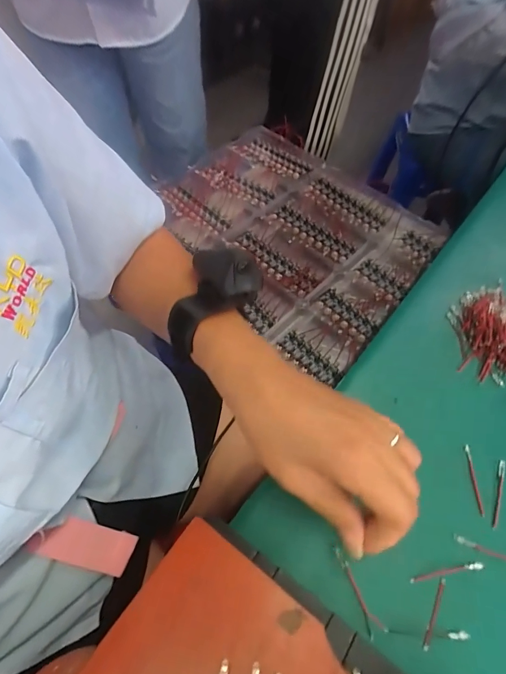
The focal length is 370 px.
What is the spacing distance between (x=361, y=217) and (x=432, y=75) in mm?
400

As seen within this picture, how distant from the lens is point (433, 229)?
63.5 cm

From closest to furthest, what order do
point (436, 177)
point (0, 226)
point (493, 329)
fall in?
point (0, 226)
point (493, 329)
point (436, 177)

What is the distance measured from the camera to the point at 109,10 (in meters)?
0.617

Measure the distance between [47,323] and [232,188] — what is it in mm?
542

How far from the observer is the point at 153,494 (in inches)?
14.56

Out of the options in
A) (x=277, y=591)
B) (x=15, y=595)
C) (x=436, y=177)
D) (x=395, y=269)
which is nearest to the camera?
(x=277, y=591)

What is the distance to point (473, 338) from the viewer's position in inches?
12.78

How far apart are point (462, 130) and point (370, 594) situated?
3.001 feet

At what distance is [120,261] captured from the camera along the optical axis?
306mm

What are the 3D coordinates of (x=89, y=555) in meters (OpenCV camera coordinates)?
(-0.131, 0.175, 0.292)

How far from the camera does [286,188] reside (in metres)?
0.676

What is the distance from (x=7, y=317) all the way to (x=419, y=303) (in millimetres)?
327

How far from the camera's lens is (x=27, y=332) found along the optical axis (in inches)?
7.77

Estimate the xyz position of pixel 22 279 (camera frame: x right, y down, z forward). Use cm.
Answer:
(-12.3, -3.1, 19.5)

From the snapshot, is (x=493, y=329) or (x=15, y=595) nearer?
(x=15, y=595)

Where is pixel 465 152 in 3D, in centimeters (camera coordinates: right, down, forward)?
(52.9, -46.1, 91.1)

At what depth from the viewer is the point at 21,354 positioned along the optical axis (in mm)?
193

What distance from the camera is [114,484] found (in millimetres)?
324

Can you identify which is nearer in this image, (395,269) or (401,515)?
(401,515)

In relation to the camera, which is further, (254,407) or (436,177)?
(436,177)

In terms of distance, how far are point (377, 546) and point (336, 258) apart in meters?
0.464

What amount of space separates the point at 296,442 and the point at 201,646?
11.4 centimetres
